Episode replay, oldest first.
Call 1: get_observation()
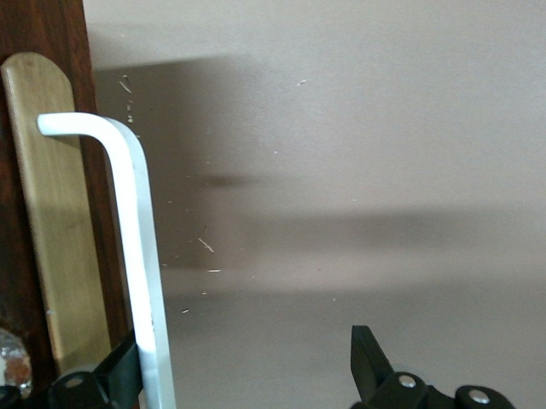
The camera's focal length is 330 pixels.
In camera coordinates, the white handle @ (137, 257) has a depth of 118 millimetres.
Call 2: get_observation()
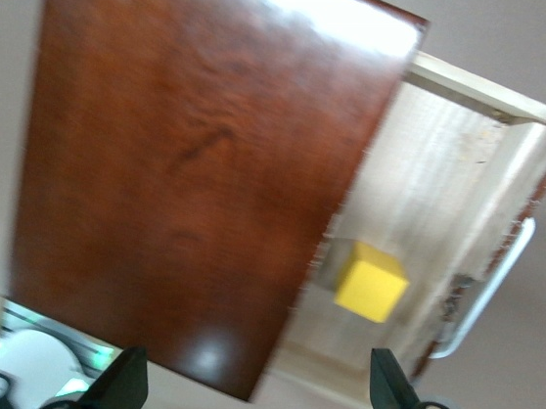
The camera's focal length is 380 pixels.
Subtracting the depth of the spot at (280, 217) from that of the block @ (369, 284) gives 49 millimetres.
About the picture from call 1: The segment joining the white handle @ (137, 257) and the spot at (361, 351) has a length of 93 millimetres.
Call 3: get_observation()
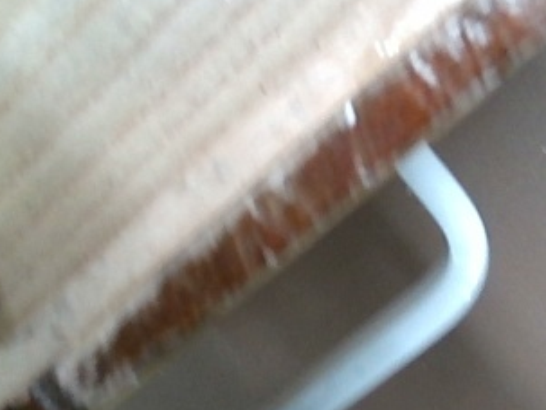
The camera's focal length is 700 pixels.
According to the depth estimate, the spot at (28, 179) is 174 millimetres from the camera.
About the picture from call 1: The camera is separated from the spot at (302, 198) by 261 millimetres.
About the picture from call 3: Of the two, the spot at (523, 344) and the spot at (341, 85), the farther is the spot at (523, 344).
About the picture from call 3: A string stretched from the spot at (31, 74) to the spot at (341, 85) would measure 74 millimetres.
